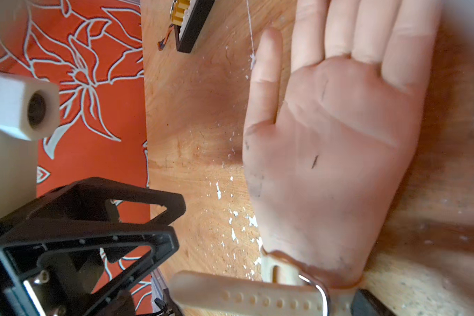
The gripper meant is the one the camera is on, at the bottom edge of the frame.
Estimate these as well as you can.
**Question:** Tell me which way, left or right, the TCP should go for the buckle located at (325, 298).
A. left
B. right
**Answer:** B

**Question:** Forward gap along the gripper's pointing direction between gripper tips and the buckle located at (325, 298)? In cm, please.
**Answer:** 0.8 cm

